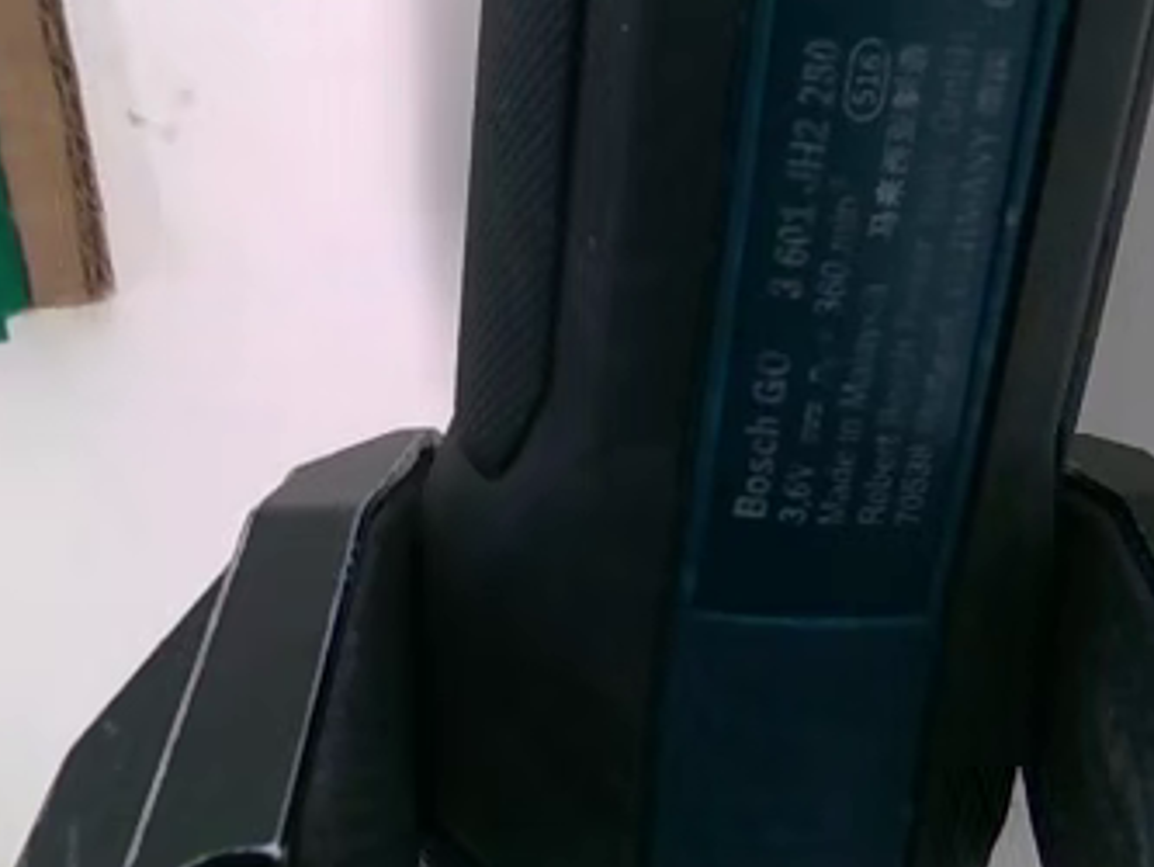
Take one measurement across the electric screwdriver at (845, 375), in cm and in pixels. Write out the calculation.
Actual size ~ 3.3 cm
Edge pixels: (464, 338), (1074, 398)
Size in pixels = sqrt((1074 - 464)**2 + (398 - 338)**2) = 613 px
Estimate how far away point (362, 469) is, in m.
0.083
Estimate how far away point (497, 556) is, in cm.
7.5
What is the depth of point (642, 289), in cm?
6.7
